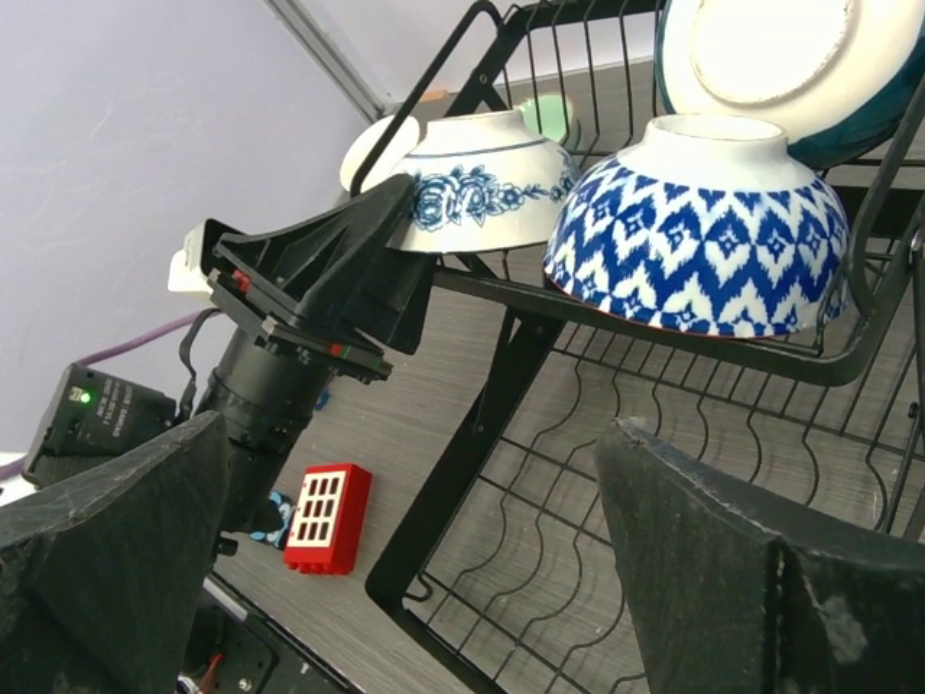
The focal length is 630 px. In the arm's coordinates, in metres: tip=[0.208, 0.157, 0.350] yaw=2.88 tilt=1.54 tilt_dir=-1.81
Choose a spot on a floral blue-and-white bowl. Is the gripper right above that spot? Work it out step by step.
Floral blue-and-white bowl: at (492, 172)
Spot straight below the gripper: (728, 667)
Offset right in the picture ≈ 0.003 m
Offset up in the picture ≈ 0.164 m
Picture right, in the arm's axes = (cos(yaw), sin(yaw)) = (cos(2.88), sin(2.88)) = (-0.966, 0.259)
Picture up, in the arm's axes = (-sin(yaw), cos(yaw)) = (-0.259, -0.966)
Move = offset right * picture right + offset up * picture up = 0.003 * (-0.966, 0.259) + 0.164 * (-0.259, -0.966) = (-0.045, -0.158) m
Goal = tip + move = (0.208, 0.157) + (-0.045, -0.158) = (0.163, -0.001) m
Distance to move = sqrt((-0.045)^2 + (-0.158)^2) = 0.164 m
Lined up (within 0.02 m)? 0.164 >= 0.02, so no
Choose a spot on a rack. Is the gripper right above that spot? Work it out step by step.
Rack: at (824, 412)
Spot straight below the gripper: (728, 667)
Offset right in the picture ≈ 0.100 m
Offset up in the picture ≈ 0.137 m
Picture right, in the arm's axes = (cos(yaw), sin(yaw)) = (cos(2.88), sin(2.88)) = (-0.966, 0.259)
Picture up, in the arm's axes = (-sin(yaw), cos(yaw)) = (-0.259, -0.966)
Move = offset right * picture right + offset up * picture up = 0.100 * (-0.966, 0.259) + 0.137 * (-0.259, -0.966) = (-0.132, -0.106) m
Goal = tip + move = (0.208, 0.157) + (-0.132, -0.106) = (0.076, 0.051) m
Distance to move = sqrt((-0.132)^2 + (-0.106)^2) = 0.169 m
Lined up (within 0.02 m)? 0.169 >= 0.02, so no
